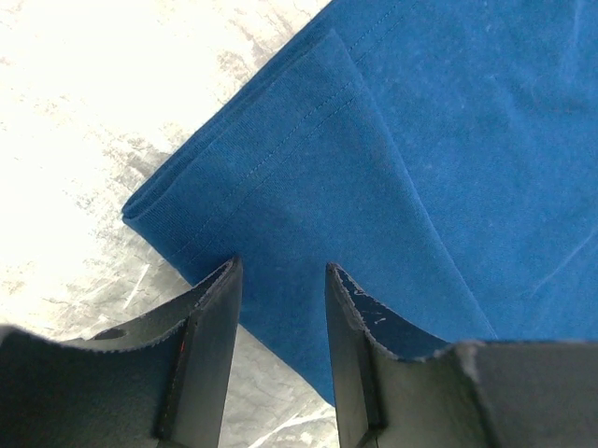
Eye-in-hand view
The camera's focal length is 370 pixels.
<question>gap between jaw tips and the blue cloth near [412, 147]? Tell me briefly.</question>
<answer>Distance from the fingertips to the blue cloth: 9 centimeters.</answer>
